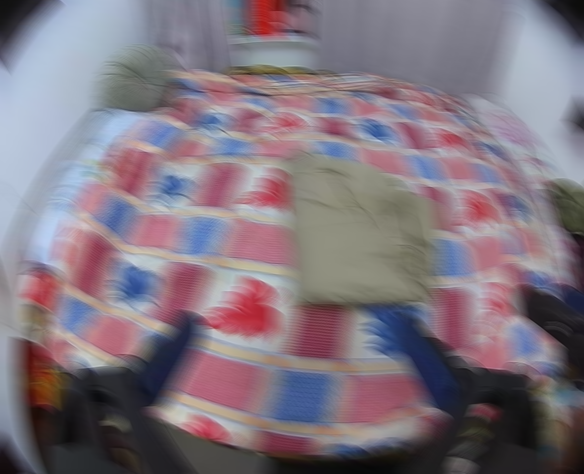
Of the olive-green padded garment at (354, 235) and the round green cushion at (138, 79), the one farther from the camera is the round green cushion.
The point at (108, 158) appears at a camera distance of 20.6 inches.
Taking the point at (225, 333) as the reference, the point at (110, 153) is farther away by 5.2 inches.
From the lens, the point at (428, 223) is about 16.2 inches away.
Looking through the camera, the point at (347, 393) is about 13.1 inches away.
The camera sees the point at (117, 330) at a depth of 15.4 inches.
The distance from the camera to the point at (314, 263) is 15.1 inches.
